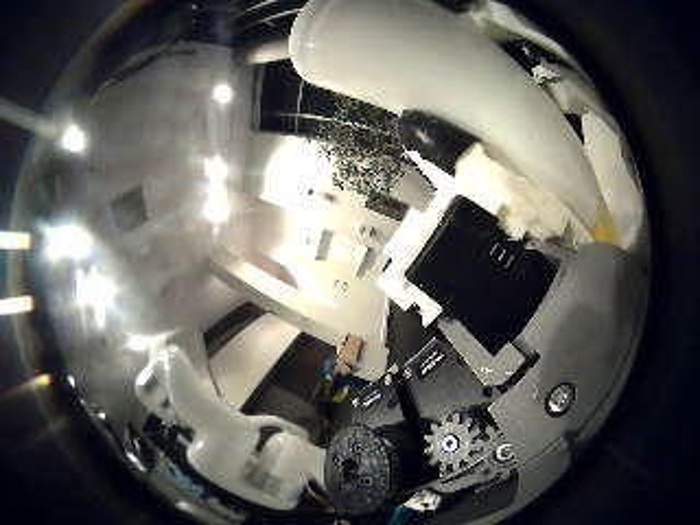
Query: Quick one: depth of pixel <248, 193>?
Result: The depth is 12.2 feet.
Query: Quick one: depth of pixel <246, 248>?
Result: The depth is 15.5 feet.
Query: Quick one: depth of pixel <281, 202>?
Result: The depth is 11.9 feet.
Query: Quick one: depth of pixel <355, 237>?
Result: The depth is 11.5 feet.
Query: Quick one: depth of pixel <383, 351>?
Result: The depth is 8.6 feet.
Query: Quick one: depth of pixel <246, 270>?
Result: The depth is 12.3 feet.
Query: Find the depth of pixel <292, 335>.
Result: It's roughly 15.6 feet from the lens.
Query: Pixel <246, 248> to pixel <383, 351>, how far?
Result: Estimated: 15.5 feet.
